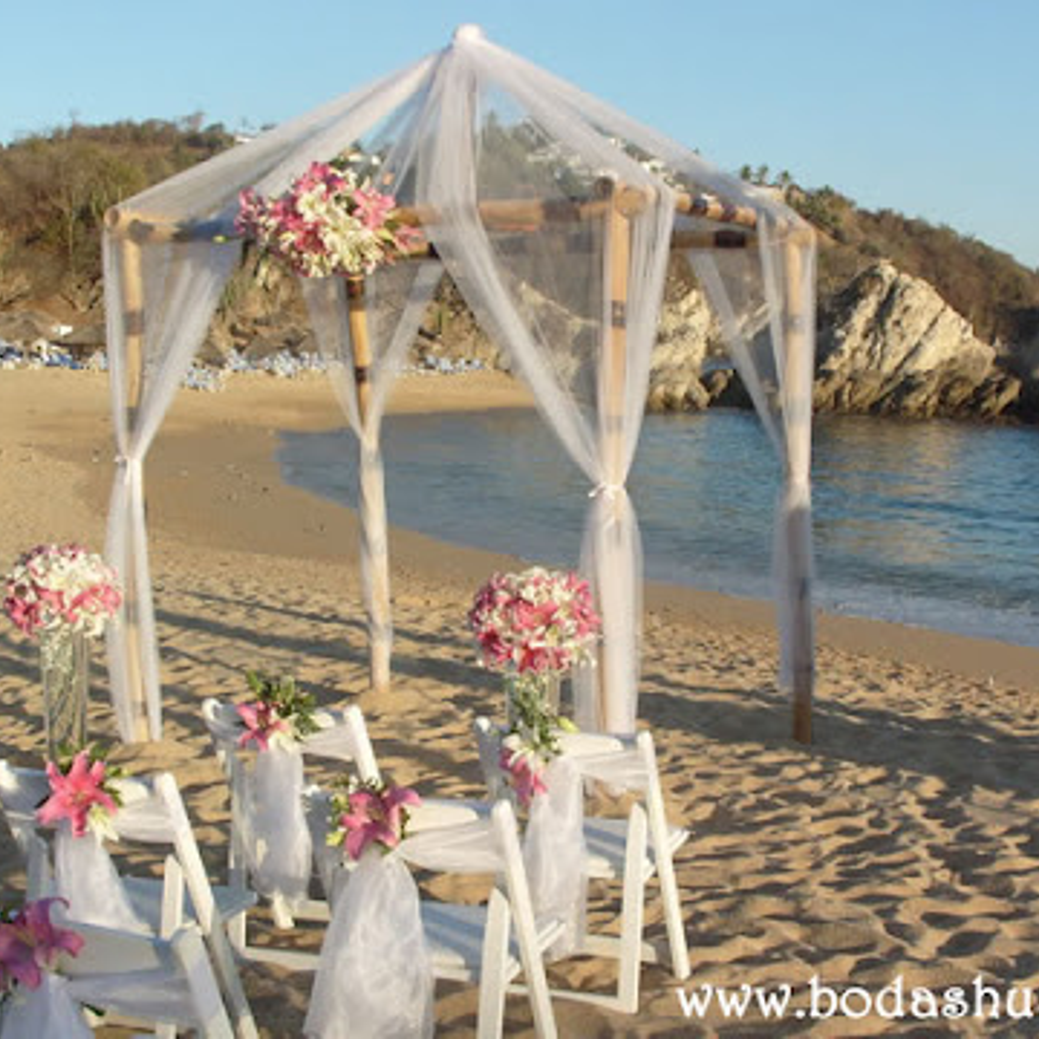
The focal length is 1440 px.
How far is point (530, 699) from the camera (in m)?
5.305
